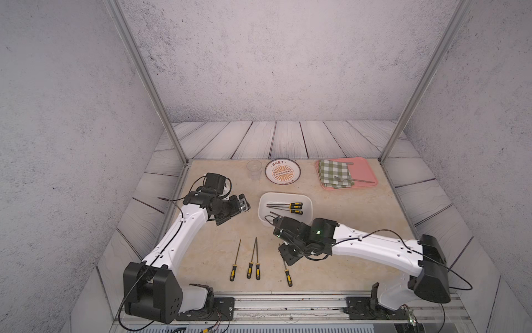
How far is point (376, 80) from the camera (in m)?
0.923
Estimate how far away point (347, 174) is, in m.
1.144
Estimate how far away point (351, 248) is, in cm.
47.5
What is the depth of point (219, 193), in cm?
67.1
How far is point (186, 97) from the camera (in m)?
0.979
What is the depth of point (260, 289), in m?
0.794
